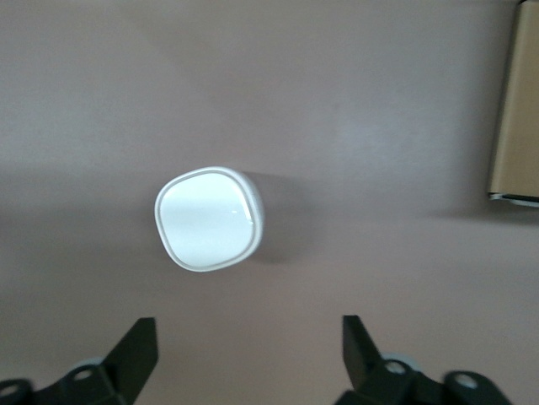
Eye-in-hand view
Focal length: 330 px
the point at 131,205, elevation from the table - 0.00 m
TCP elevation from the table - 0.38 m
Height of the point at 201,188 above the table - 0.12 m
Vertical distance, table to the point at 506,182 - 0.02 m
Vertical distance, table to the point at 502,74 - 0.00 m
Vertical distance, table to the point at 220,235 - 0.12 m
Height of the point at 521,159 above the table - 0.03 m
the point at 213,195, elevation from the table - 0.12 m
